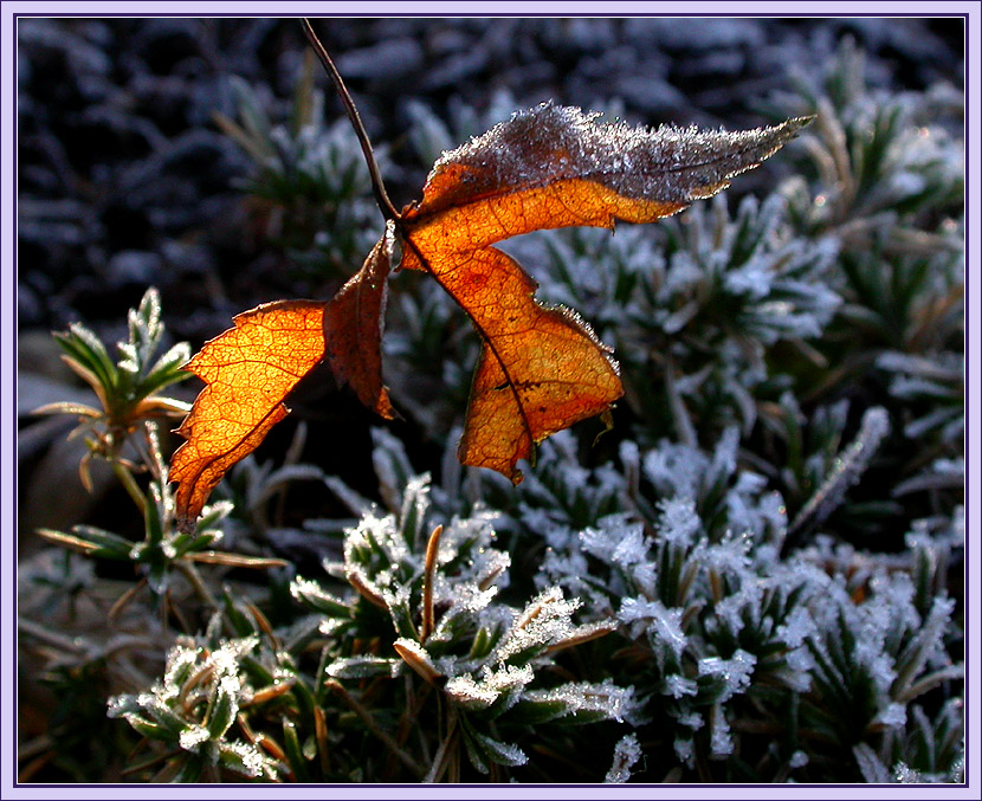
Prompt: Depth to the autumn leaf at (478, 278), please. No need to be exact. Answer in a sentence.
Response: I'd say 11 cm.

